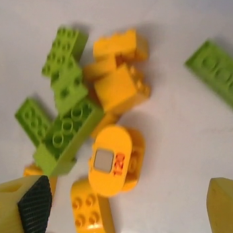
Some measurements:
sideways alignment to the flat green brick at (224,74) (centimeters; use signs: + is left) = -8
